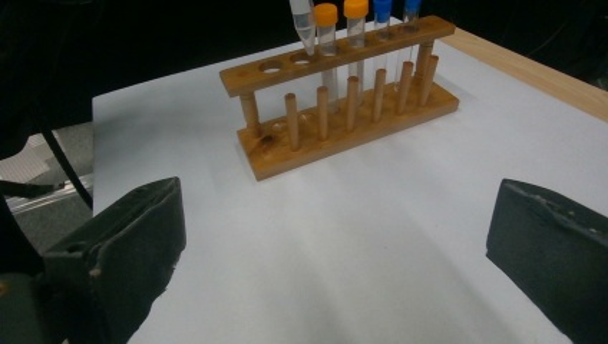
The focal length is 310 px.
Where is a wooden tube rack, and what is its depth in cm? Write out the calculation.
Position in the image: (296, 139)
Endpoints: (246, 123), (434, 66)
Apparent size = √((434 − 246)² + (123 − 66)²) = 196 px
Actual size ≈ 19.3 cm
Distance = focal length × actual size / apparent size = 310 × 19.3 / 196 = 30.5 cm
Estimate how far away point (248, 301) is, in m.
0.22
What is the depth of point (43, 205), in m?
1.21
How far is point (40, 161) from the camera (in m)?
1.34
